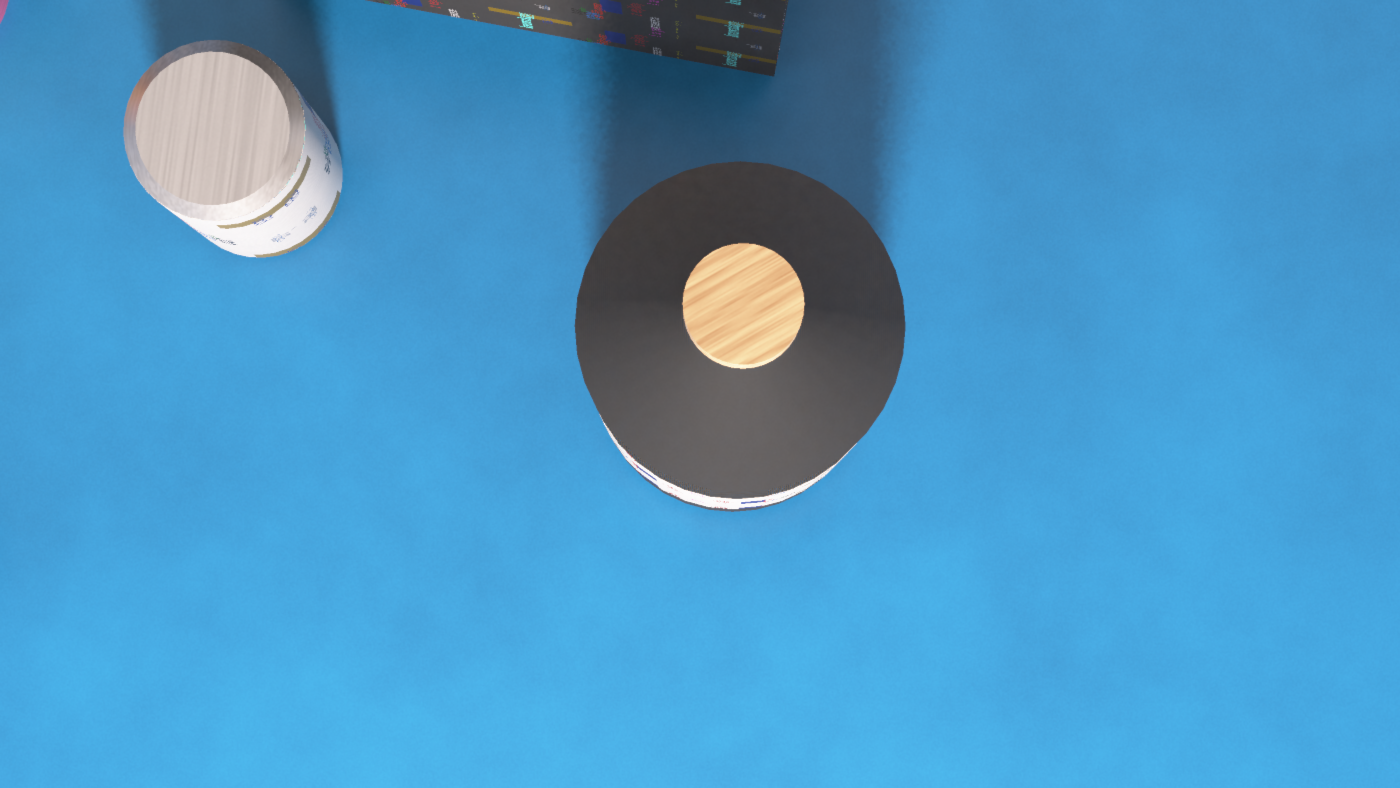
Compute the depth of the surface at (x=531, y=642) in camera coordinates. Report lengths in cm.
The surface at (x=531, y=642) lies at roughly 130 cm from the camera.

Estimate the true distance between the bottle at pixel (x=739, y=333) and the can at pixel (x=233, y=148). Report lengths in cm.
In the real scene, the bottle at pixel (x=739, y=333) and the can at pixel (x=233, y=148) are separated by 24 cm, point to point.

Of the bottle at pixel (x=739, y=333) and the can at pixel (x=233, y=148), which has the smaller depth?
Of the bottle at pixel (x=739, y=333) and the can at pixel (x=233, y=148), nearest the camera position is the bottle.

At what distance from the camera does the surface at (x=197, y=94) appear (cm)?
The camera's distance to the surface at (x=197, y=94) comes out to 118 cm.

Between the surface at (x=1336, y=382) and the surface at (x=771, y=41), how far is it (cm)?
distance from the surface at (x=771, y=41) to the surface at (x=1336, y=382) is roughly 22 cm

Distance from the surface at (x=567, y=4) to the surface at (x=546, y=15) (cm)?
The distance from the surface at (x=546, y=15) to the surface at (x=567, y=4) is 3 cm.

